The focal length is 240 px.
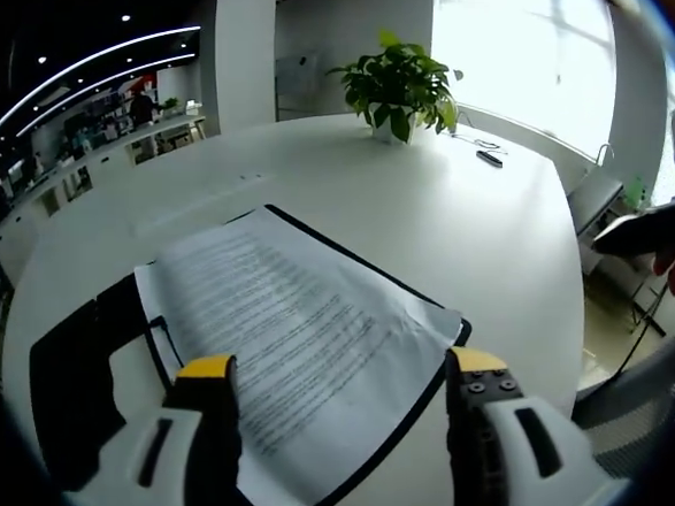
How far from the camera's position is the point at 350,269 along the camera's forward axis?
24.3cm

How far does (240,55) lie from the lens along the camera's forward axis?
1.825m

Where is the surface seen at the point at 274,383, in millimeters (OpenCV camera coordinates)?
(-45, 92, 149)

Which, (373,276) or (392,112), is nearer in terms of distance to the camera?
(373,276)

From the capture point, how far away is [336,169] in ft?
1.590

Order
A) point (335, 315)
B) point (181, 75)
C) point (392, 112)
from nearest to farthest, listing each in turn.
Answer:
1. point (335, 315)
2. point (392, 112)
3. point (181, 75)

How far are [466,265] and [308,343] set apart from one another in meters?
0.205

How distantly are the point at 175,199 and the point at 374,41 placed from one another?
2.704 metres

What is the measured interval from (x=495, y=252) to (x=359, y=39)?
2894 mm

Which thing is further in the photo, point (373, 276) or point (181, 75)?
point (181, 75)

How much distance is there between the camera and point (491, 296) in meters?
0.225

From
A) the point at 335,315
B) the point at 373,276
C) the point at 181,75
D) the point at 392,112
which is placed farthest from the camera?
the point at 181,75

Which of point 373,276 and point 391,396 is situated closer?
point 391,396

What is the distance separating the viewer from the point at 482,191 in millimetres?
445

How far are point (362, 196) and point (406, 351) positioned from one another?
27.9cm

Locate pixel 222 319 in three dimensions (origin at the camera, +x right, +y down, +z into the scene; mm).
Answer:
(-99, 58, 188)

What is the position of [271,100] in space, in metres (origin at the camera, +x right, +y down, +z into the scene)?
(-0.813, -1.863, 2.477)

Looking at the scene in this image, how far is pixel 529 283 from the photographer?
0.237m

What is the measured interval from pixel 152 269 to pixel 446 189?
0.506m

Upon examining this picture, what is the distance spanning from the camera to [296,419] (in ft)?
0.428

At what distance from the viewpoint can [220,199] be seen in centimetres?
38.0

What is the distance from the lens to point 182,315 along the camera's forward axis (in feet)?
0.607

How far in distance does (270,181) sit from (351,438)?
42.8cm
